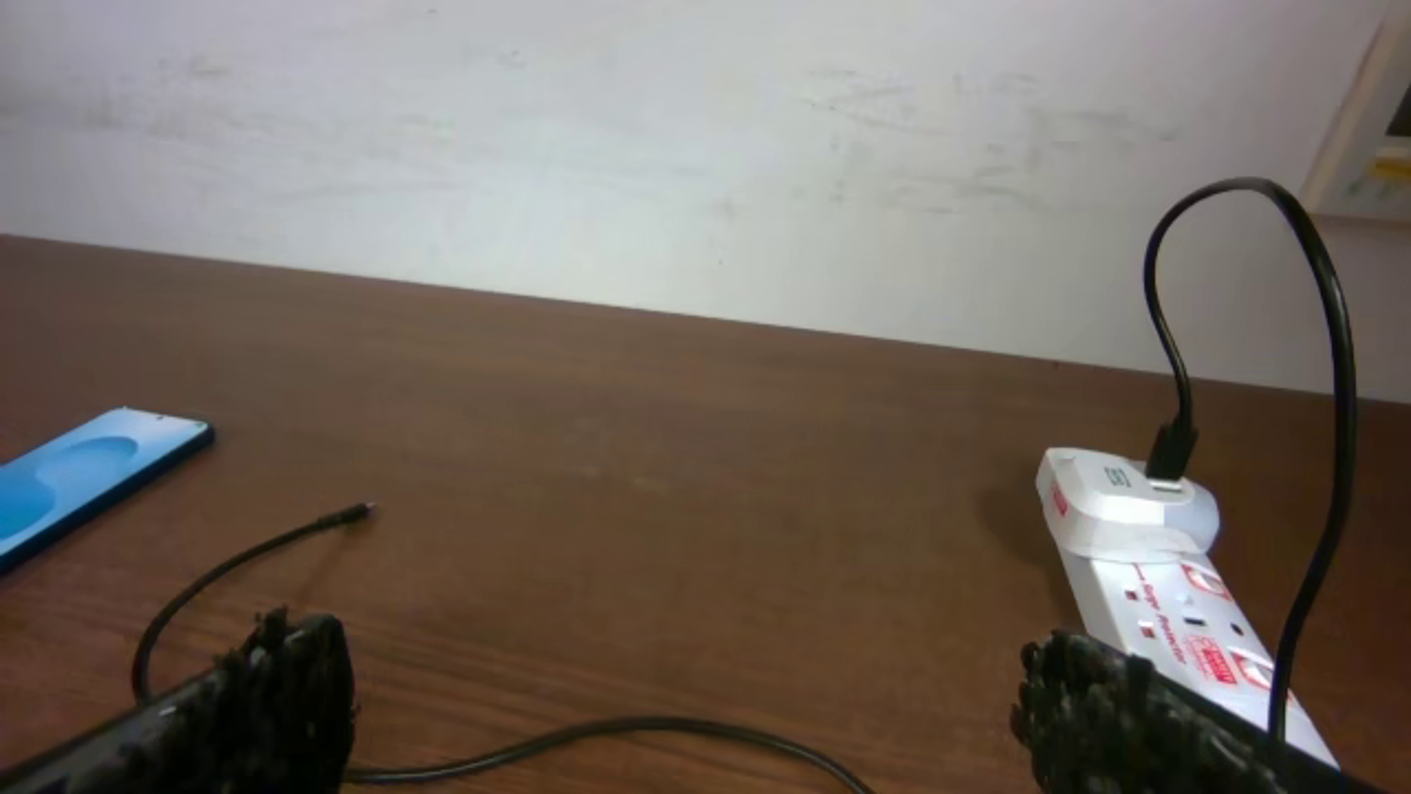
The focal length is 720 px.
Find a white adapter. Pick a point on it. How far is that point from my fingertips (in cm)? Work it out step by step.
Where the fingertips would meet: at (697, 657), depth ~ 9.5 cm
White adapter: at (1134, 526), depth ~ 32.7 cm
Forward = object depth - fingertip depth = 32.7 - 9.5 = 23.2 cm
Right of the fingertips ~ 20.0 cm
Down from the fingertips ~ 2.6 cm
Total distance = sqrt(forward**2 + right**2 + down**2) = sqrt(23.2**2 + 20.0**2 + 2.6**2) = 30.7 cm
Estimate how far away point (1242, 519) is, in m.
0.416
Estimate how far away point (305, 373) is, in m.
0.508
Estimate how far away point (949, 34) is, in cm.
49.6
